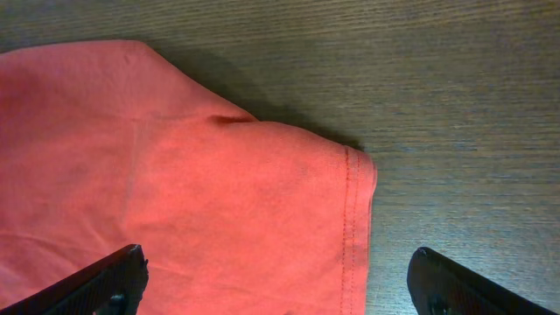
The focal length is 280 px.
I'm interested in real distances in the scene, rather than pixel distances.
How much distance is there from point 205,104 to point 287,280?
0.125 metres

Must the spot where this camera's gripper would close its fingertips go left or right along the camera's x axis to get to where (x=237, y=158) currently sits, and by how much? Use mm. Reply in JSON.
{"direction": "left", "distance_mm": 24}

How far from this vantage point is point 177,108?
0.597 ft

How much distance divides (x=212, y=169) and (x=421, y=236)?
0.443 feet

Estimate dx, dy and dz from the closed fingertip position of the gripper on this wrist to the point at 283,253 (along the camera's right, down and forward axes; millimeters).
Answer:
(4, 28, 90)

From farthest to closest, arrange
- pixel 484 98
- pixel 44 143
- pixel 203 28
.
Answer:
pixel 44 143 > pixel 203 28 > pixel 484 98

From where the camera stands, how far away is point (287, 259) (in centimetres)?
18.4

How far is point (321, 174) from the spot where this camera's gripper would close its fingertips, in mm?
79

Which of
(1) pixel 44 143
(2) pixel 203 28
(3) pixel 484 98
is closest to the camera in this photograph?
(3) pixel 484 98

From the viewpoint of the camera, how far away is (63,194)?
208 mm

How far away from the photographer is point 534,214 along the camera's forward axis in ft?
0.525

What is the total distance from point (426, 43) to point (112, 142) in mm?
212

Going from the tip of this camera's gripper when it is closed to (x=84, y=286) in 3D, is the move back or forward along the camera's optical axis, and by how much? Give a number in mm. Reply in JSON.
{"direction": "back", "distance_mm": 29}

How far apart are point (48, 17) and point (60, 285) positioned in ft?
0.716

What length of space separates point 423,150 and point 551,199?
74 mm

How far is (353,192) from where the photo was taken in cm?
16.7

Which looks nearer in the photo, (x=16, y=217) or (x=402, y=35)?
(x=402, y=35)

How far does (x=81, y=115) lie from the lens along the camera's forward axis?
200 millimetres

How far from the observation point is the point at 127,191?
19.8 cm

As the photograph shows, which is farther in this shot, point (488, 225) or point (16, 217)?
point (16, 217)

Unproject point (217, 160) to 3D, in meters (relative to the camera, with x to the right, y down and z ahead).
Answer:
(-0.038, 0.003, 0.179)

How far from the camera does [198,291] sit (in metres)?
0.196

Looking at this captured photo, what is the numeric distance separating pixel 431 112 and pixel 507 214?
0.240 ft

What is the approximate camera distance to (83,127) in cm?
20.1

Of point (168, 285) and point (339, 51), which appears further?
point (168, 285)

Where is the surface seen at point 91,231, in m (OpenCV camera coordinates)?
(-0.137, 0.055, 0.207)

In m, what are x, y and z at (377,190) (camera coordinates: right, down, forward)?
(0.061, 0.021, 0.173)
